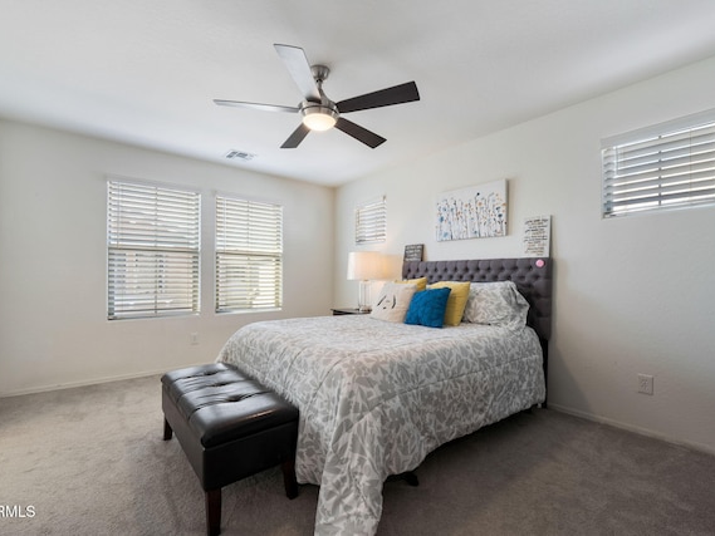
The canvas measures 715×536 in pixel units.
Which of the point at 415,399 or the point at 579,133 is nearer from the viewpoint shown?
the point at 415,399

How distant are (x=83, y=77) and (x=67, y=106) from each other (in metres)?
0.62

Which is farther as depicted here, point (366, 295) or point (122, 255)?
point (366, 295)

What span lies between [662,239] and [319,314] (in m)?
3.91

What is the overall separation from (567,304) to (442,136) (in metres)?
1.90

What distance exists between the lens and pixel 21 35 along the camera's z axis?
196 centimetres

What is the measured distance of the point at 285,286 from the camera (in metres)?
4.86

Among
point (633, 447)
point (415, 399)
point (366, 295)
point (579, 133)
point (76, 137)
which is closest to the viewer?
point (415, 399)

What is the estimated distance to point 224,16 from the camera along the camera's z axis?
6.06 ft

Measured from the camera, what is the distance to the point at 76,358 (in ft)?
11.0

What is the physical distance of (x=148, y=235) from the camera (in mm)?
3779

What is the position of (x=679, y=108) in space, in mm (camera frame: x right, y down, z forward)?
(2147, -1067, 2419)

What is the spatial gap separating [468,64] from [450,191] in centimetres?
156

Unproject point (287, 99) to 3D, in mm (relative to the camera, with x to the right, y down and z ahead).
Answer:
(-548, -1298, 2689)

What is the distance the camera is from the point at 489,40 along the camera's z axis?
206cm

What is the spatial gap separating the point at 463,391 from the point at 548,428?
1.00 m

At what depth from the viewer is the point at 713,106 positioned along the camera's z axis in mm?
2293

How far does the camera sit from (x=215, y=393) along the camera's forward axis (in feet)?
6.12

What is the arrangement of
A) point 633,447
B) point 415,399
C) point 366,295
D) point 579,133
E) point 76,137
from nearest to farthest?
point 415,399
point 633,447
point 579,133
point 76,137
point 366,295

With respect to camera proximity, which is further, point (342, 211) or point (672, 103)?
point (342, 211)

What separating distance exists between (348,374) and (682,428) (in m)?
2.38

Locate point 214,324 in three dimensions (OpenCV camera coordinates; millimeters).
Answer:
(-1748, 688, 4207)

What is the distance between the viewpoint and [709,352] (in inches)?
90.7
